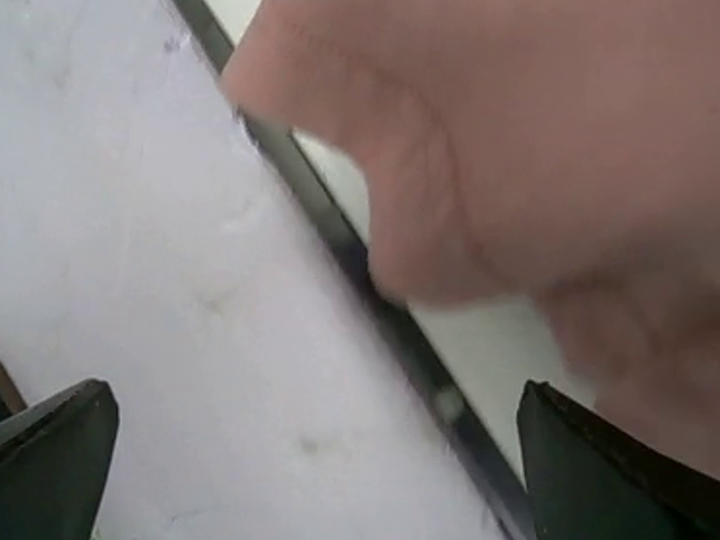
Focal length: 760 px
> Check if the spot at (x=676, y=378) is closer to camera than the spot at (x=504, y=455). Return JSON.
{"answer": true}
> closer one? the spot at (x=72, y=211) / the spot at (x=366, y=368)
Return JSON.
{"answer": "spot at (x=366, y=368)"}
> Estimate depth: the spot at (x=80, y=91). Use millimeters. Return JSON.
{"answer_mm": 267}
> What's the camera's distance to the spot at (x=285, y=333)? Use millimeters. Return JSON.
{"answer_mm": 251}
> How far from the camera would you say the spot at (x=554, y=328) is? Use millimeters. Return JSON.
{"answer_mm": 172}
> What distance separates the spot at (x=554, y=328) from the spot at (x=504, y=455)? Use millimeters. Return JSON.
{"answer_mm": 56}
